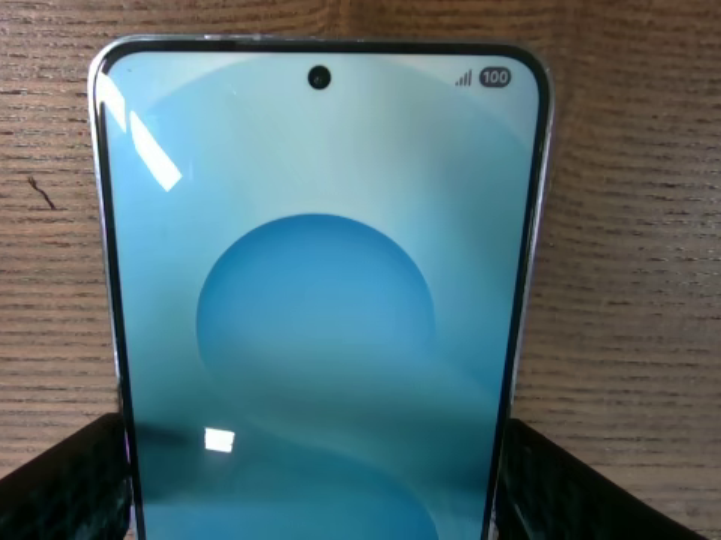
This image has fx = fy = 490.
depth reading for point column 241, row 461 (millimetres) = 88
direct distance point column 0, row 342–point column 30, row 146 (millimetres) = 38
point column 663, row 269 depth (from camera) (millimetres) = 95
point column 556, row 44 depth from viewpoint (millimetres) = 82
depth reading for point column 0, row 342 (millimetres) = 87
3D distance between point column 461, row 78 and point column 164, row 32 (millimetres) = 48
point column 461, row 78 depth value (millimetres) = 74
